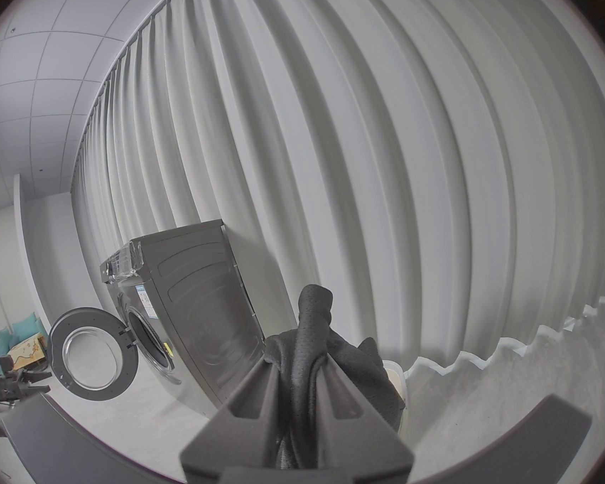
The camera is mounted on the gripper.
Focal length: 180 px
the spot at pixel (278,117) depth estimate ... 61 cm
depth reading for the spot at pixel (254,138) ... 63 cm
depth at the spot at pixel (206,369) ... 51 cm
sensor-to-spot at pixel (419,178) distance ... 48 cm
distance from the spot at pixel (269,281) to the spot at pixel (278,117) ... 69 cm
